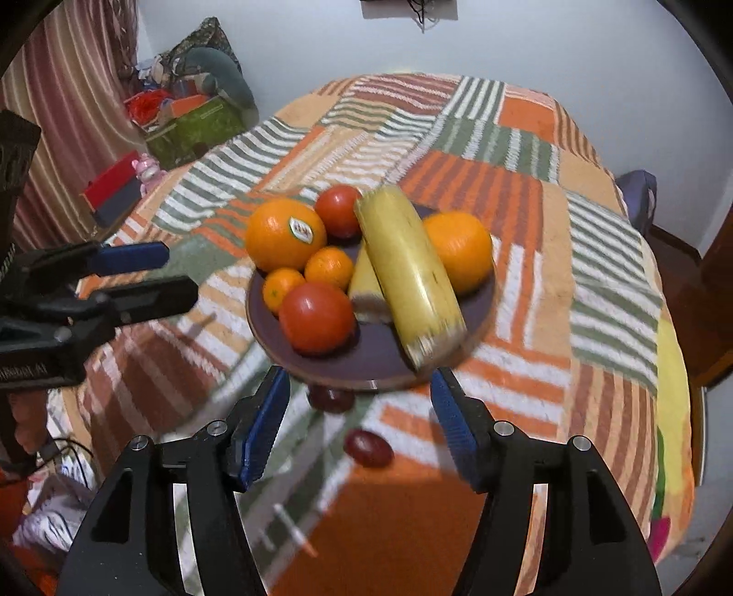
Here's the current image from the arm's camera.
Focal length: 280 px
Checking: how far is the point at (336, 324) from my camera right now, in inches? About 6.4 inches.
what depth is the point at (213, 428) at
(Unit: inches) Approximately 2.9 inches.
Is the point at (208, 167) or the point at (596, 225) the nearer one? The closer one is the point at (596, 225).
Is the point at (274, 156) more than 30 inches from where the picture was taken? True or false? false
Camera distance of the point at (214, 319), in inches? Roughly 8.4 inches from the viewpoint.
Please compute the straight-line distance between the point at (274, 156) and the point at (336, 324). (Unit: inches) Close to 14.7 inches.
